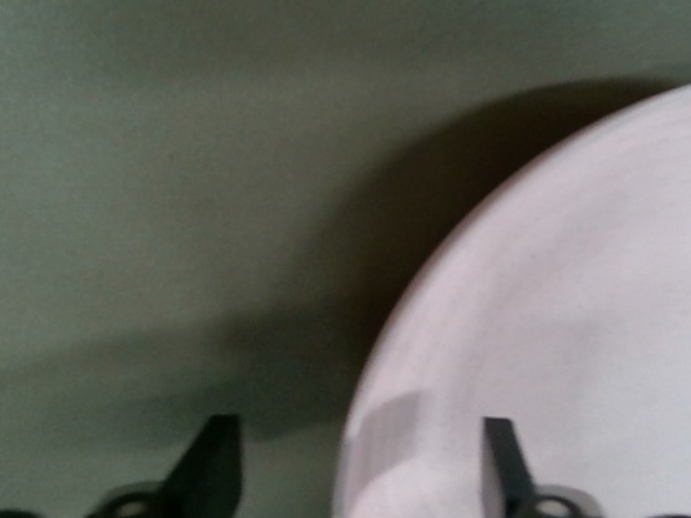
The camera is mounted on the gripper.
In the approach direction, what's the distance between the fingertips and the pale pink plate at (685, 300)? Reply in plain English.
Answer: Around 0.9 inches forward.
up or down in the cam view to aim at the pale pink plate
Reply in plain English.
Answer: Needs to go up.
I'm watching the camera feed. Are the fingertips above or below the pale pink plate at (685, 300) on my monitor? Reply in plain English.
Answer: The fingertips appear below the pale pink plate at (685, 300) in the 2D image.
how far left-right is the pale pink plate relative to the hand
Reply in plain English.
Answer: Something like 3.6 inches right.
